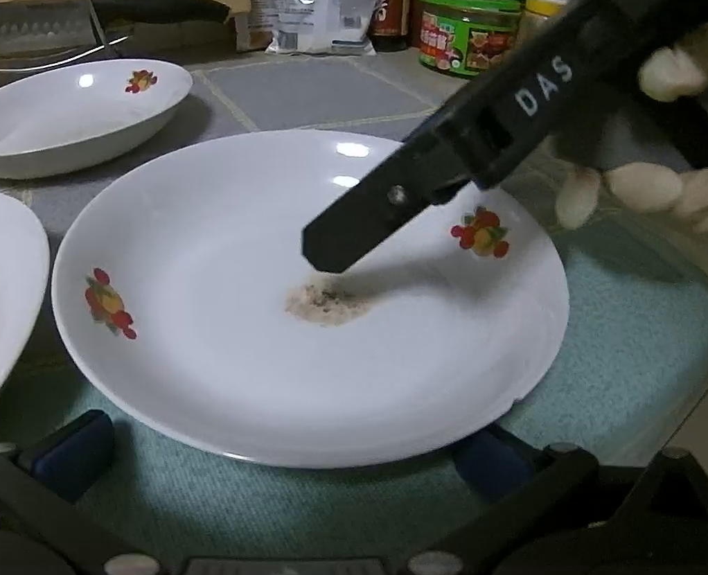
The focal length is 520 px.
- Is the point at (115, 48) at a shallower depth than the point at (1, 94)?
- No.
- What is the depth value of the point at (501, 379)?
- 14.4cm.
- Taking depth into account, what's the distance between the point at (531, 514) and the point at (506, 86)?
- 9.1cm.
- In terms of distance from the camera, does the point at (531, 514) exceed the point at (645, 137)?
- No.
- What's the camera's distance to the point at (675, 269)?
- 24.5cm.
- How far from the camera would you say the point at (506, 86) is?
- 11.1cm.
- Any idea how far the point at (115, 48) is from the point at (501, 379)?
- 42.6cm.
